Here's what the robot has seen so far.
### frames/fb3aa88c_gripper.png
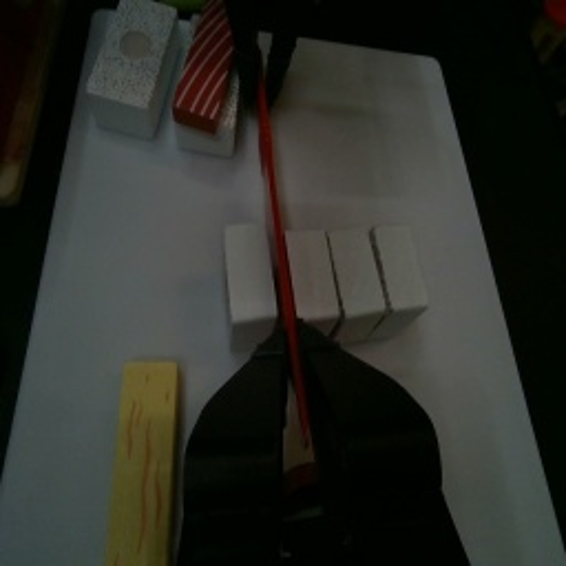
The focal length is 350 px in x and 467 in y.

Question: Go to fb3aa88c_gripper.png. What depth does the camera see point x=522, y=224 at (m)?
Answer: 0.215 metres

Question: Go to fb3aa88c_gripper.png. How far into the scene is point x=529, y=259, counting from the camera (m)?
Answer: 0.209 metres

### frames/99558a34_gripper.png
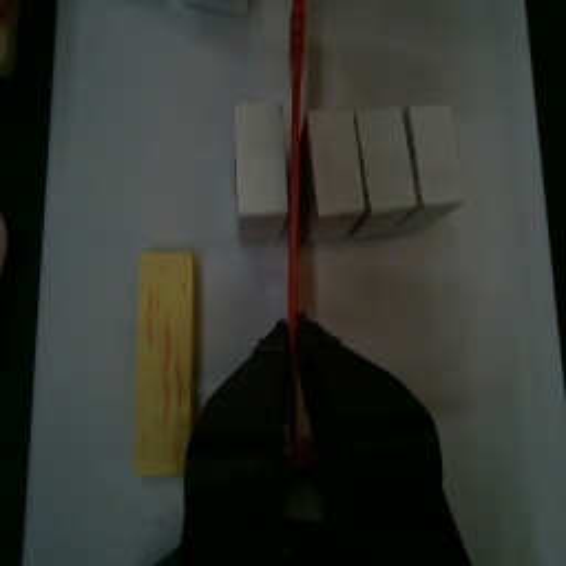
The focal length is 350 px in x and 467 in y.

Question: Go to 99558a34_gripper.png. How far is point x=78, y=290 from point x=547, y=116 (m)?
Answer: 0.250 metres

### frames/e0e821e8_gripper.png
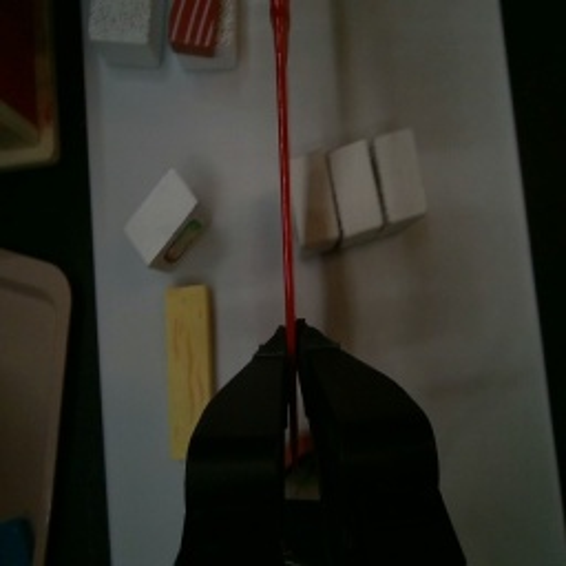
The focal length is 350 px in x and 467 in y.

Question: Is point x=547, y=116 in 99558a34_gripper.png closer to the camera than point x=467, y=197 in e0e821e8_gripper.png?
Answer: Yep

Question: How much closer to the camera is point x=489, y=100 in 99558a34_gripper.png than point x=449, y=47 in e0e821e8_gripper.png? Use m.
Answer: 0.045 metres

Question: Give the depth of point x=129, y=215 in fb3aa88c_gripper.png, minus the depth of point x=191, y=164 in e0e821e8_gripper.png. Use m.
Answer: -0.051 metres

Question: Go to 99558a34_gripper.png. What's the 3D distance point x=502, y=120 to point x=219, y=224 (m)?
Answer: 0.154 metres

